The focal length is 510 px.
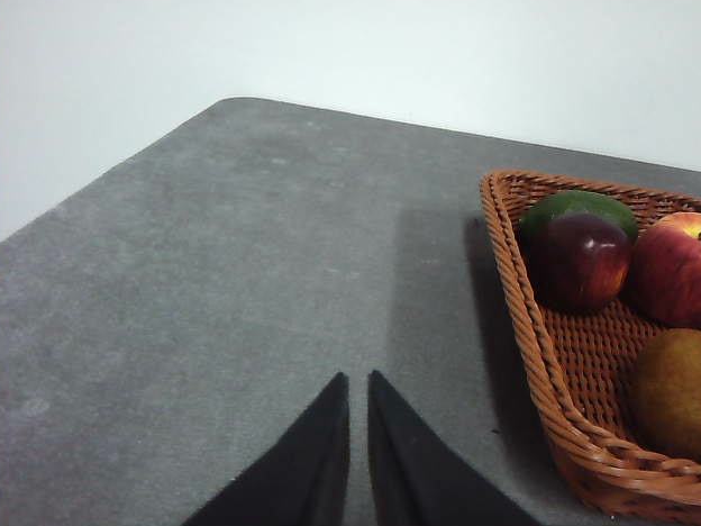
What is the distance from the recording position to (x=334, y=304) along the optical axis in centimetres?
34.3

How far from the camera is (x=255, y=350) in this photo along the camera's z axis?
297 millimetres

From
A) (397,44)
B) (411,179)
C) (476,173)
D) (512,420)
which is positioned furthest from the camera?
(397,44)

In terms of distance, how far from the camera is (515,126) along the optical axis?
0.706 metres

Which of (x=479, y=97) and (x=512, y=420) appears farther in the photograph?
(x=479, y=97)

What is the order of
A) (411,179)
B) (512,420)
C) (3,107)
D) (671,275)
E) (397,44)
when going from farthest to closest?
(3,107) > (397,44) > (411,179) > (671,275) > (512,420)

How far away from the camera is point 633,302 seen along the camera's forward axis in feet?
1.182

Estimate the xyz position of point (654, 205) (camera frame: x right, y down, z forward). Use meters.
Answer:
(0.251, -0.048, 0.420)

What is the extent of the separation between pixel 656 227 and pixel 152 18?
0.645m

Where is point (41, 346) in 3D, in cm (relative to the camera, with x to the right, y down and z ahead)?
(-16.7, 4.5, 28.0)

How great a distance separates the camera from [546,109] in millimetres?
688

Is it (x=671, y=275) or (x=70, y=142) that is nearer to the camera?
(x=671, y=275)

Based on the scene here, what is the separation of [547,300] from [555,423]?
0.158 metres

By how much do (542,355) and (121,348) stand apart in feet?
0.722

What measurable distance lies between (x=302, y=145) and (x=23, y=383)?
0.405m

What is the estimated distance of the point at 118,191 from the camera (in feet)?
1.449

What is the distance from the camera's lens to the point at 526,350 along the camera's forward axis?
0.773 ft

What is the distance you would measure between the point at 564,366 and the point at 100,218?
0.349 metres

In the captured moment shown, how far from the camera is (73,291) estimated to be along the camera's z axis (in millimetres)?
322

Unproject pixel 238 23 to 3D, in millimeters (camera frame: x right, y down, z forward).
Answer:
(-145, -312, 670)

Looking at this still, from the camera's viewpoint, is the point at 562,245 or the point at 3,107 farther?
the point at 3,107

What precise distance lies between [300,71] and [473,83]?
9.19 inches

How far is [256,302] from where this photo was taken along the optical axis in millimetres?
334
